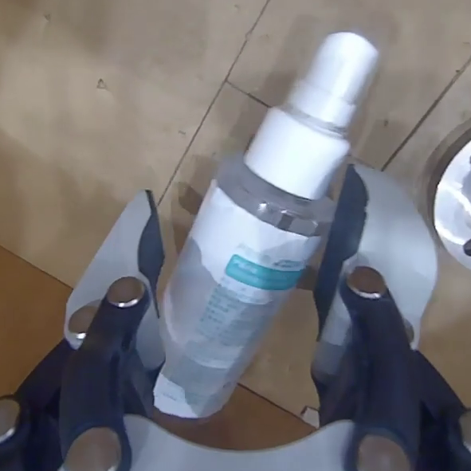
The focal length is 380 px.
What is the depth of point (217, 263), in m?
0.104
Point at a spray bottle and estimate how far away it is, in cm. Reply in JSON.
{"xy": [266, 212], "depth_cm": 9.9}
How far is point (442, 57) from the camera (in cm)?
11.1
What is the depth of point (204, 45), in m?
0.121
